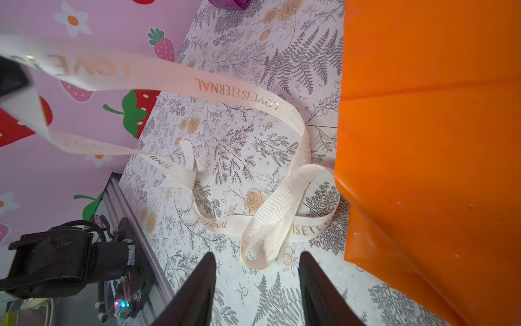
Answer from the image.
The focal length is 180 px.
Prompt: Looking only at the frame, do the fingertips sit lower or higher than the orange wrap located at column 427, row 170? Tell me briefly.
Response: In the frame, the fingertips appear lower than the orange wrap located at column 427, row 170.

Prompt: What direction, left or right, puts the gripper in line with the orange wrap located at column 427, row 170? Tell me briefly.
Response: Easy: right.

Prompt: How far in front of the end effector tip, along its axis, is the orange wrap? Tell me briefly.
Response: 4.4 cm or so.

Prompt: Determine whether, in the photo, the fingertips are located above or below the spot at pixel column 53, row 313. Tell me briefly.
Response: The fingertips appear above the spot at pixel column 53, row 313 in the photo.

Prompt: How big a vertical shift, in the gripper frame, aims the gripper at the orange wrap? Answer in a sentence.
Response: Move 2.6 cm up.

